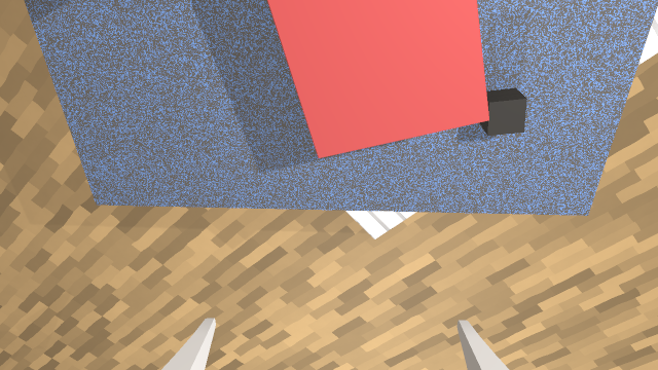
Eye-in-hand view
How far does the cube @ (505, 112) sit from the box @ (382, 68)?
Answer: Approximately 142 mm.
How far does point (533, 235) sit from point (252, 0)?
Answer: Approximately 1128 mm.
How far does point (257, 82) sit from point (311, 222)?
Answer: Approximately 874 mm.
